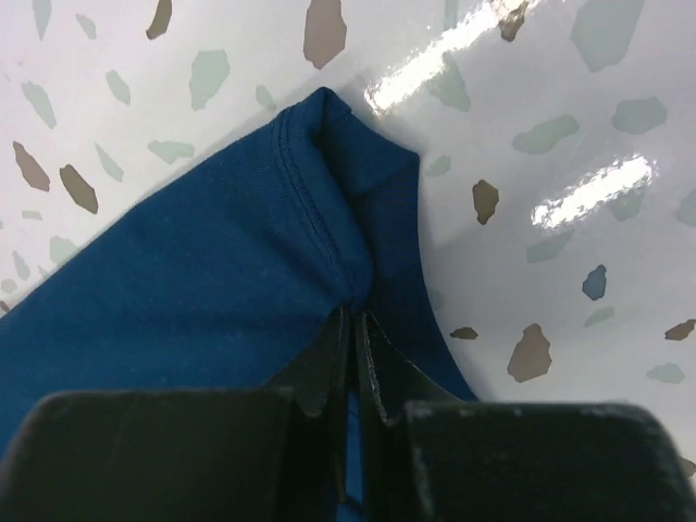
Operator: Give the depth of the navy shirt at (218, 272) relative to the camera.
1) 0.08 meters 2) 0.16 meters
Robot: 2)
Operator: Give me the range from the camera to pixel (57, 70).
1) 0.10 meters 2) 0.15 meters
Robot: 2)
Operator: Which of these two is further from the camera: pixel (552, 81), pixel (98, 33)?
1) pixel (552, 81) 2) pixel (98, 33)
Robot: 2)
Operator: At what distance from the camera does pixel (638, 71) appear?
1) 0.06 meters 2) 0.10 meters
Robot: 2)
